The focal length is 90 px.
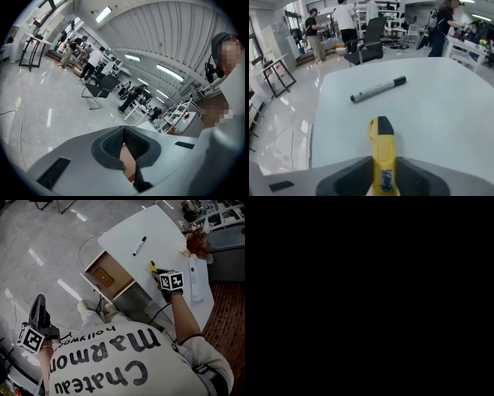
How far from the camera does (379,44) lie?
132.0 cm

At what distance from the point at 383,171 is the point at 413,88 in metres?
0.192

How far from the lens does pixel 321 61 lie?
2.936 m

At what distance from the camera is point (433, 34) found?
1284 mm

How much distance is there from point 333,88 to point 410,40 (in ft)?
16.648

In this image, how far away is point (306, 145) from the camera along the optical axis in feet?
3.071

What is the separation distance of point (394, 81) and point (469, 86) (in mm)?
250

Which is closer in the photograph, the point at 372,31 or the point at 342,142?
the point at 342,142

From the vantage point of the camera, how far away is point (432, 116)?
0.480 ft

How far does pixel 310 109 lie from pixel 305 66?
2.607 metres

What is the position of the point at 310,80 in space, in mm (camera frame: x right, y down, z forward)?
(-1494, -464, 2156)

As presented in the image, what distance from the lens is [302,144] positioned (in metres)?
0.944

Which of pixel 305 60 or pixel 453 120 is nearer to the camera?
pixel 453 120

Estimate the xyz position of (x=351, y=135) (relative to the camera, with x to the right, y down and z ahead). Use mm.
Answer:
(-33, 60, 144)

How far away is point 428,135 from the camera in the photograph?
12.2 cm

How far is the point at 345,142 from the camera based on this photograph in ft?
0.445

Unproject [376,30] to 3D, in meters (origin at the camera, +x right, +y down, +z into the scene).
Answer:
(0.042, -1.016, 1.282)

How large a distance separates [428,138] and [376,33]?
1548mm

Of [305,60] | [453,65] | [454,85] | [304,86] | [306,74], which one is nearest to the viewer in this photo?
[454,85]

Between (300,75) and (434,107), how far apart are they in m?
3.351

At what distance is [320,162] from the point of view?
0.116 meters

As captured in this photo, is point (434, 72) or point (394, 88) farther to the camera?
point (434, 72)

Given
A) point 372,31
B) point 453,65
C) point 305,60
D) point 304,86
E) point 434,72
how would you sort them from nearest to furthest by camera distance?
point 434,72
point 453,65
point 372,31
point 304,86
point 305,60
